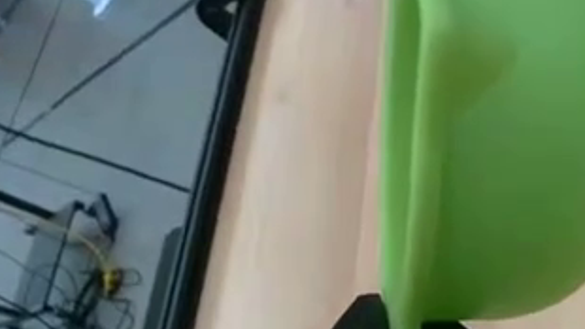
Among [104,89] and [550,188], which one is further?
[104,89]

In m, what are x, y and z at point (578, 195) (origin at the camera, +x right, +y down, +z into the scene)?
(0.036, 0.004, 0.075)

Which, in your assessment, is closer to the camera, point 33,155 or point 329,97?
point 329,97

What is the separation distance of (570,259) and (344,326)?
0.034 metres

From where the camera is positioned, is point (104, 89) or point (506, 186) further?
point (104, 89)

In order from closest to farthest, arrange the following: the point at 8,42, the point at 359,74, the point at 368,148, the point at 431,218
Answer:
the point at 431,218
the point at 368,148
the point at 359,74
the point at 8,42

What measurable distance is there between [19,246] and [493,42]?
332.4 cm

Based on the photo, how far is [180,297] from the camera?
45.8 cm

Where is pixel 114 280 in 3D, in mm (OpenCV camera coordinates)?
(-723, 477, 2525)

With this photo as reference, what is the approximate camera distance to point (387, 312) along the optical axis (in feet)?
0.302

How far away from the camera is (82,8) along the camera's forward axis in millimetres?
4967

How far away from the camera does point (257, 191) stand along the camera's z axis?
0.471 metres

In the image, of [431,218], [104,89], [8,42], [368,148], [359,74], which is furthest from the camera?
[8,42]

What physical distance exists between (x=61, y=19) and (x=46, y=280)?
3105 mm

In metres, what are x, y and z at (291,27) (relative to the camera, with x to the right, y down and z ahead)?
(0.001, -0.117, 0.545)

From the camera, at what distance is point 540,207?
7.6 centimetres

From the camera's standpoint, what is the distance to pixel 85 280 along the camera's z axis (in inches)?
103.59

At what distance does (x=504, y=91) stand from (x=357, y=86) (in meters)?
0.366

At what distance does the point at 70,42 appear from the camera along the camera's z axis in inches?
188.50

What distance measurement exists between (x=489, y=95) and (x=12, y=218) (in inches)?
137.77

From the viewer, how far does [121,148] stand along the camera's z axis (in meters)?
3.177

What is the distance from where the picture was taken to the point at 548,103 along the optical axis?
73mm
